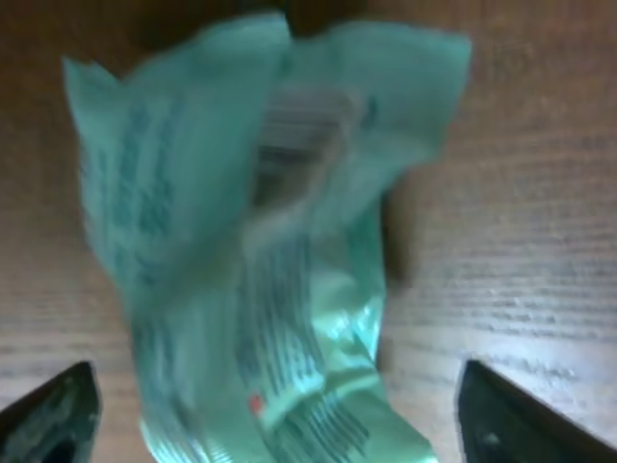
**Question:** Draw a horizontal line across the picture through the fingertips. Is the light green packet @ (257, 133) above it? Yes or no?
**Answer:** Yes.

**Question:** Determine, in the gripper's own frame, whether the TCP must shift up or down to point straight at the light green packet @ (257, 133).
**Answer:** Up.

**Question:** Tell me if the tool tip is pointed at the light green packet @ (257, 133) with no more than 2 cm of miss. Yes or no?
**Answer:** No.

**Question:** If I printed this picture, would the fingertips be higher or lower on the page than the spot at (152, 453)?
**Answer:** Higher.

